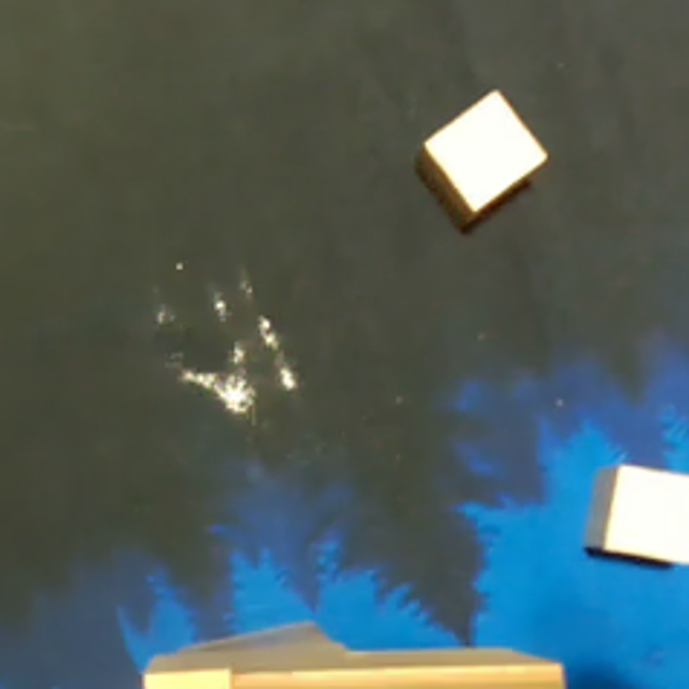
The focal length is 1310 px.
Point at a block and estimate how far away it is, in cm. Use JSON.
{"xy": [647, 502], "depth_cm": 44.6}
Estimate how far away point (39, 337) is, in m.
0.49
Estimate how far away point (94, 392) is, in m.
0.48
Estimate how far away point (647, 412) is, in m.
0.48
